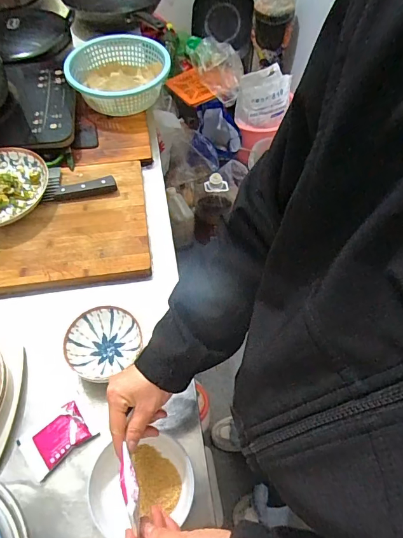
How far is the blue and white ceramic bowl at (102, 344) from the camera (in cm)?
57.3
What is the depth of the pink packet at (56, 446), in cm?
52.4
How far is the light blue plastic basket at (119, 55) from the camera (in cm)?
90.7
